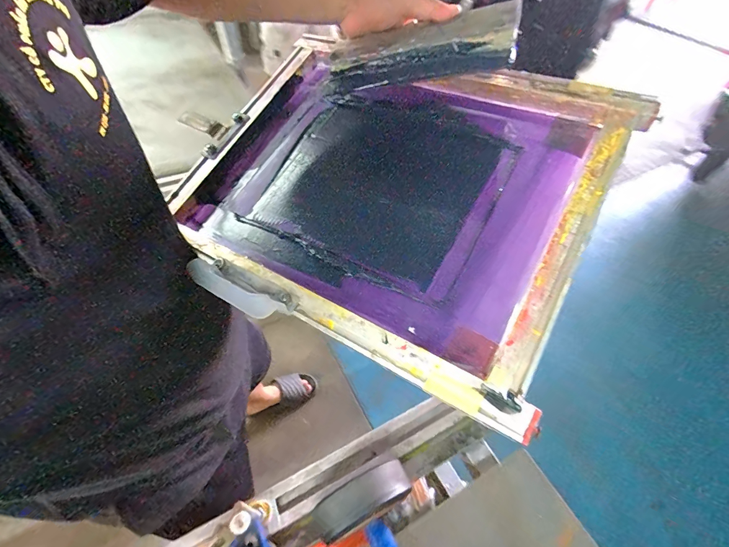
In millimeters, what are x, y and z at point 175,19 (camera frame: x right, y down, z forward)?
(-675, -906, 1304)

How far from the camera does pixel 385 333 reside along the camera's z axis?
33.3 cm

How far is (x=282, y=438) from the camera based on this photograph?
1.292 metres

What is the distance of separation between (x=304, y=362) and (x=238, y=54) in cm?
118.9

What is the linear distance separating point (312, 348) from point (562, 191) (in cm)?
128.8

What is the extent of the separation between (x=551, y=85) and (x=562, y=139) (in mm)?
63

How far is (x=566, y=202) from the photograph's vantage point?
0.361 metres

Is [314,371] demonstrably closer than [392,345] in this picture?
No

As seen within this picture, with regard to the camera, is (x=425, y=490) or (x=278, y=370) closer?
(x=425, y=490)

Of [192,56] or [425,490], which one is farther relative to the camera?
[192,56]

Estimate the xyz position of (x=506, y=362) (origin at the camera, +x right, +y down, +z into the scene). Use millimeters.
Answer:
(120, 76, 300)

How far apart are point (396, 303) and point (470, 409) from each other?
12.4 centimetres

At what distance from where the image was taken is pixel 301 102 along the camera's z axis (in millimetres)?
551

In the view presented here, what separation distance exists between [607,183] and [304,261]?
12.88 inches

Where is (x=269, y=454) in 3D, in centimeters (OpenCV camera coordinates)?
(-32.9, 63.1, 123.1)

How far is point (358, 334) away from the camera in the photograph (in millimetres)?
341

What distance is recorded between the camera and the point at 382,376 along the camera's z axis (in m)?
1.181

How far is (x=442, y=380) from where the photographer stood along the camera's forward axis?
0.304m

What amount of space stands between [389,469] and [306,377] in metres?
1.038

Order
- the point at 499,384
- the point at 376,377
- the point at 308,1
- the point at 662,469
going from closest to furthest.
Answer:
the point at 499,384, the point at 308,1, the point at 662,469, the point at 376,377

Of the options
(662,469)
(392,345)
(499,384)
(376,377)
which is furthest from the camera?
(376,377)

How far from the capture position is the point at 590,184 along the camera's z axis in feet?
1.174

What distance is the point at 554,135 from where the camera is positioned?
16.90 inches
